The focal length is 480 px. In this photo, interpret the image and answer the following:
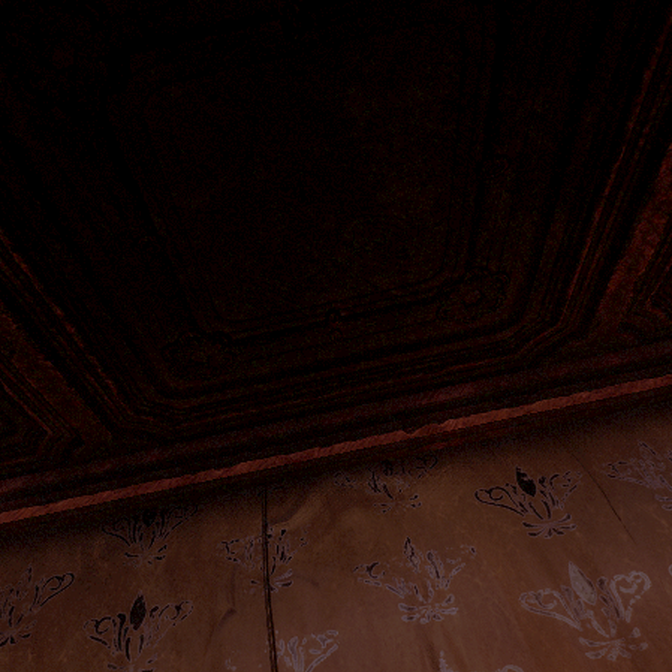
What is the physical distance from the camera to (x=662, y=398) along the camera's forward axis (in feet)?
6.15

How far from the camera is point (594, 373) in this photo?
6.30ft

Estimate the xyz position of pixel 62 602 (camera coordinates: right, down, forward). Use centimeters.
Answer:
(-95, 92, 154)

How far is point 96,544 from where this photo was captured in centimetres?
167

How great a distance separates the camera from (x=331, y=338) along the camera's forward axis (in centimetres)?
158

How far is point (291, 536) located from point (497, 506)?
0.71m

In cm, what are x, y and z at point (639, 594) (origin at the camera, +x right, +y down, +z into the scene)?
(87, 75, 148)

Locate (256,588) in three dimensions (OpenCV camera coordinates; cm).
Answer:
(-27, 83, 154)

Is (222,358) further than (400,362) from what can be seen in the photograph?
No

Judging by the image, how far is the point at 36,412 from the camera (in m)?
1.53

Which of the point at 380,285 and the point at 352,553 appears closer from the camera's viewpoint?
the point at 380,285

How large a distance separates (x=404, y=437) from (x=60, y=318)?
1.21m

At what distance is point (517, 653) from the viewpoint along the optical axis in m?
1.39

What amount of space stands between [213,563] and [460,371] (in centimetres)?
112

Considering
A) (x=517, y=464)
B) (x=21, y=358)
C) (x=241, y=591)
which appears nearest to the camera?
(x=21, y=358)

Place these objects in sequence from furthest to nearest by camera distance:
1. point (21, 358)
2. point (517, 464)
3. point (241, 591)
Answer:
point (517, 464) > point (241, 591) > point (21, 358)

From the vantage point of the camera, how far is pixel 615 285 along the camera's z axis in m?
1.67

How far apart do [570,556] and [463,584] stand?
1.13ft

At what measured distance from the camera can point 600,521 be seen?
1624 mm

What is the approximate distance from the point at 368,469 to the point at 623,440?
0.90 metres

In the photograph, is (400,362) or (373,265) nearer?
(373,265)

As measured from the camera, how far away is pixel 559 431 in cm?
185

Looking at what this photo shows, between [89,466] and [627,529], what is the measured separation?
189 cm
